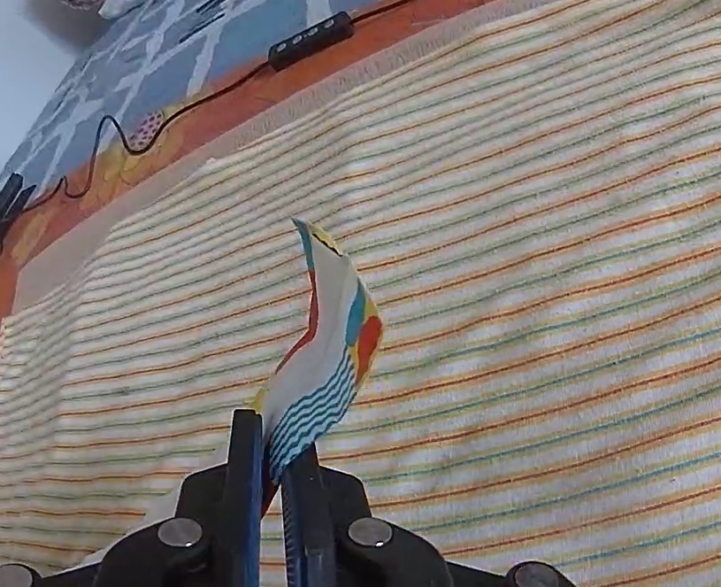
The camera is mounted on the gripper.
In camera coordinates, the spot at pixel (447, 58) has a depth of 24.4 cm.
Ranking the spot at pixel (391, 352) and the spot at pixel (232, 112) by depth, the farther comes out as the spot at pixel (232, 112).
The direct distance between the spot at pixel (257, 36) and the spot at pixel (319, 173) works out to 33.3 cm.
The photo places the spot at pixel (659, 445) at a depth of 12.7 cm.
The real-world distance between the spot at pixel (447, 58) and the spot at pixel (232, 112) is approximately 19.0 cm.
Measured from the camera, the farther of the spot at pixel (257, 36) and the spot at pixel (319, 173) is the spot at pixel (257, 36).
